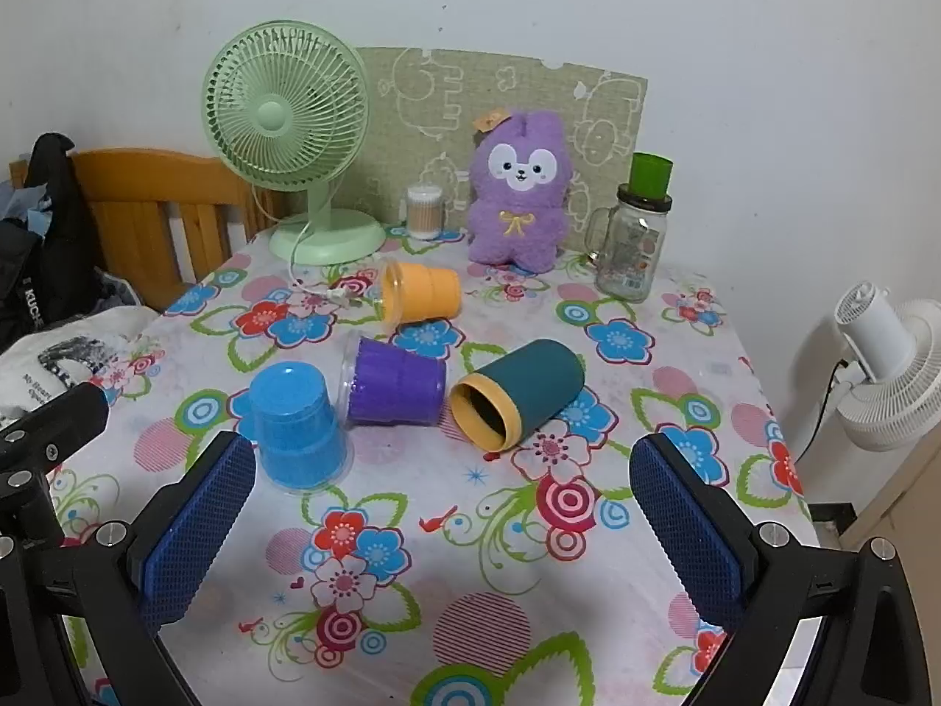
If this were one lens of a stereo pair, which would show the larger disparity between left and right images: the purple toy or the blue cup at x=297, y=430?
the blue cup
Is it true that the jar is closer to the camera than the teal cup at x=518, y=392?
no
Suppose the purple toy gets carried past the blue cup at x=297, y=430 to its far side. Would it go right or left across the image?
left
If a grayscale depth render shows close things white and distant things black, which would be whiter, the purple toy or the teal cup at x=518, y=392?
the teal cup
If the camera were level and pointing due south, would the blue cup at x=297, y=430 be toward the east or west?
east
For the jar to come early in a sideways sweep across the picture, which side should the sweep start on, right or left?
right
